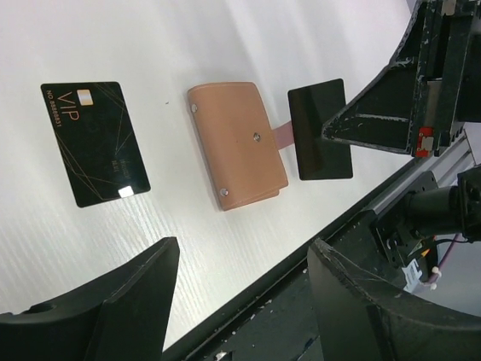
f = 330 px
Input: Does the black credit card at pixel (93, 128) lie to the right of the claw here?
Output: No.
Input: Someone wants to drag the brown card holder at pixel (231, 119) to the black credit card at pixel (93, 128). Do they drag it right or left in the picture?
Output: Left.
